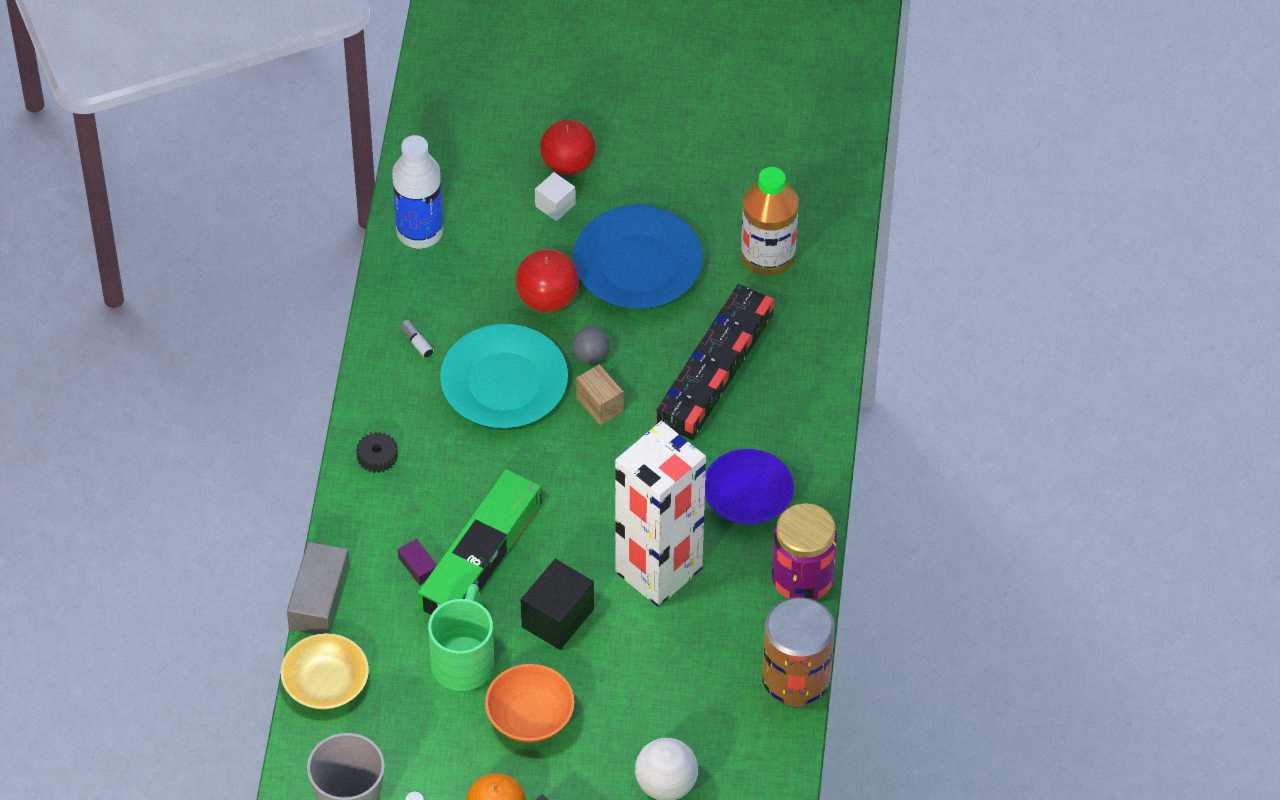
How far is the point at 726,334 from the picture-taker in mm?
4743

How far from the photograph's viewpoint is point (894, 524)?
5688mm

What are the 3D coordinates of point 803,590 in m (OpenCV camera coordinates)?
(0.178, 0.207, 4.550)

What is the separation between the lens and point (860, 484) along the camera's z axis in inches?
225.42

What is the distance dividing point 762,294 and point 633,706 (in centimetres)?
54.9

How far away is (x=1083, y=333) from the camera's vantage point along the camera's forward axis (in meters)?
5.875

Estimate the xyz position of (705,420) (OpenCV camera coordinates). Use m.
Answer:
(0.074, 0.023, 4.712)

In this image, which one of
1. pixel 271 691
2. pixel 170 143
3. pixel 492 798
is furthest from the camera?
pixel 170 143

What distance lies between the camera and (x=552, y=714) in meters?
4.487

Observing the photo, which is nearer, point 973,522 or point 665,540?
point 665,540

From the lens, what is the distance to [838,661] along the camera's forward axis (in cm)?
556.2

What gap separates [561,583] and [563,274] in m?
0.414

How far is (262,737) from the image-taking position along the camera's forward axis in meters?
5.490

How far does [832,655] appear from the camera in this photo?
4468mm

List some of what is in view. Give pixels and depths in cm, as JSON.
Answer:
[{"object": "bowl", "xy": [529, 702], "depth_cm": 449.5}, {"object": "block", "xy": [318, 588], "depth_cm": 453.5}]

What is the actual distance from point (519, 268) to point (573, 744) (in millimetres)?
603

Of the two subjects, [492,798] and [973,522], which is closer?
[492,798]

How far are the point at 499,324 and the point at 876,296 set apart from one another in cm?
95.0
